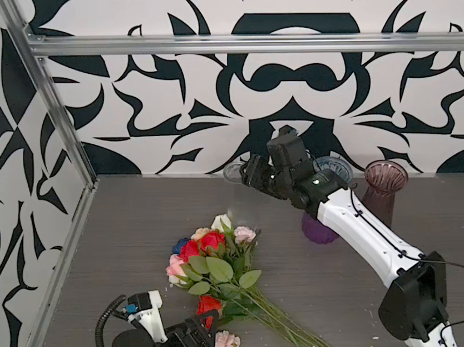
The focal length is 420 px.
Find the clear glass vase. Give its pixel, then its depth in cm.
(231, 173), 93.4 cm
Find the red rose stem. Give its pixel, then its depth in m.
(207, 303), 0.928 m
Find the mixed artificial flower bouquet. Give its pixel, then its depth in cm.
(257, 340), 91.8 cm
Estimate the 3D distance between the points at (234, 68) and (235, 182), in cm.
29.4
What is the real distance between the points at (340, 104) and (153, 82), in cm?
48.0
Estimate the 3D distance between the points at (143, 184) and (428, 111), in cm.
83.9
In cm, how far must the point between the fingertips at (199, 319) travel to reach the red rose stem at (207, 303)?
12.8
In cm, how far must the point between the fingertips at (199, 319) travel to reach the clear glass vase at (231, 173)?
32.5
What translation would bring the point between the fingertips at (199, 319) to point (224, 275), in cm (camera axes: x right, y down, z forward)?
3.6, -7.0, 10.0
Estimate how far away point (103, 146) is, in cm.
119.5
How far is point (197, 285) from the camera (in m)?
0.946
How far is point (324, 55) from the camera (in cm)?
100.7
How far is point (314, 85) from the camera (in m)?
1.070
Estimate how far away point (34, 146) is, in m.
1.014
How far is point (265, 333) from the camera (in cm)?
92.4
